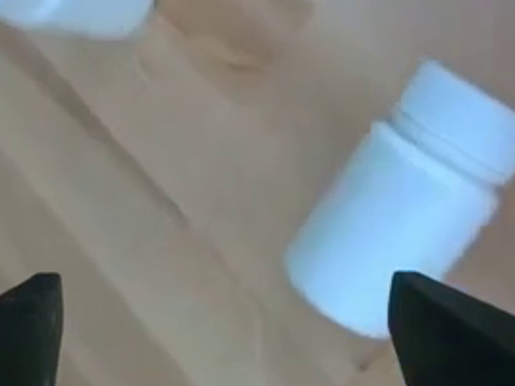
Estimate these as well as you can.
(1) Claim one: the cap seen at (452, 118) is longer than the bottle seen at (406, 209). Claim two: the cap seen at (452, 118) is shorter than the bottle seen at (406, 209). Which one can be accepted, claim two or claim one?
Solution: Claim two.
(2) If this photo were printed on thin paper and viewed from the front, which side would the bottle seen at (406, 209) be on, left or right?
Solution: Right.
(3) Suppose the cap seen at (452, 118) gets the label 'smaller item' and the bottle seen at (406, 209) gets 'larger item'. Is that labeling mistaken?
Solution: No.
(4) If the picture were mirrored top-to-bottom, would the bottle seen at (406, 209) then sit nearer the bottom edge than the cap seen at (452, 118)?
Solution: No.
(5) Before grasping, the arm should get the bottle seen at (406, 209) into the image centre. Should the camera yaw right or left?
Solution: Right.
